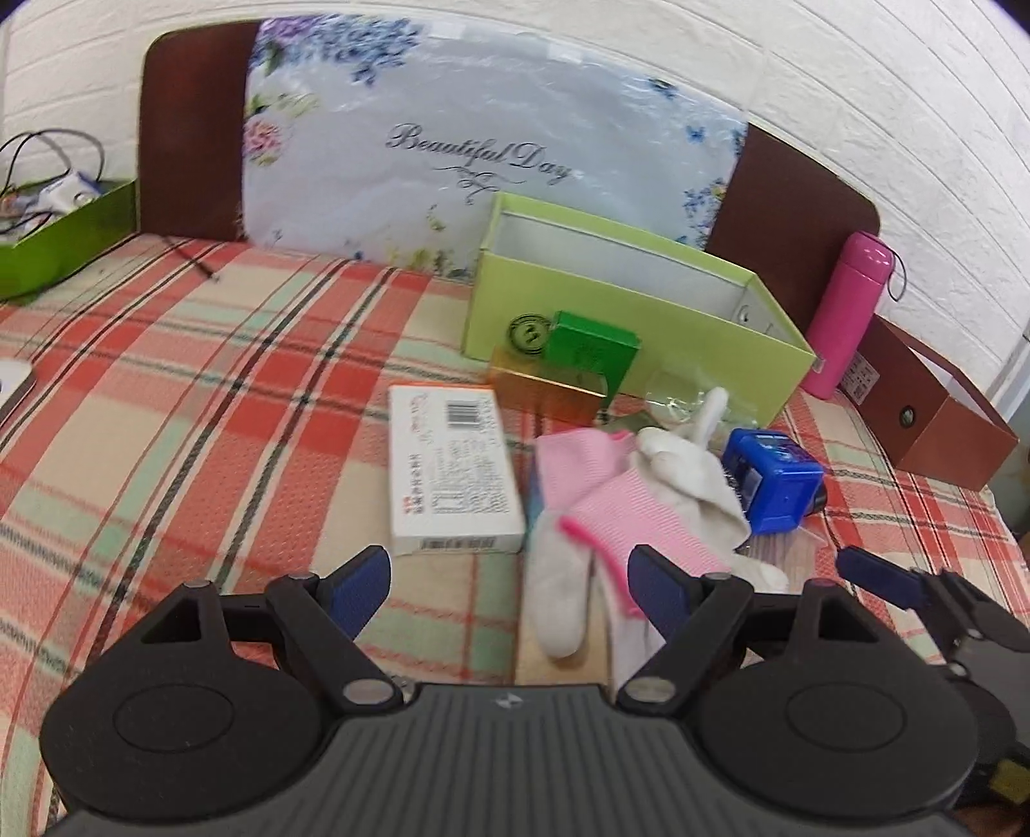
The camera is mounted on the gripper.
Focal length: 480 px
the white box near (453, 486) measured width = 6.6 cm
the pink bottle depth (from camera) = 37.7 cm
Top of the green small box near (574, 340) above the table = 5.8 cm
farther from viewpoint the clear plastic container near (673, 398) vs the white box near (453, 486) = The clear plastic container
